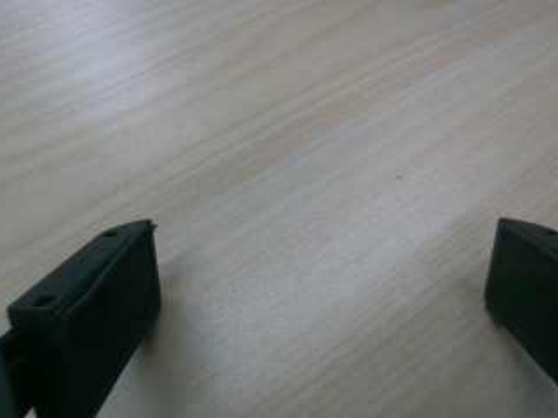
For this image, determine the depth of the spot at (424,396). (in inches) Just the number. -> 4
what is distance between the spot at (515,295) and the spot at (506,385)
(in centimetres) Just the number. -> 3
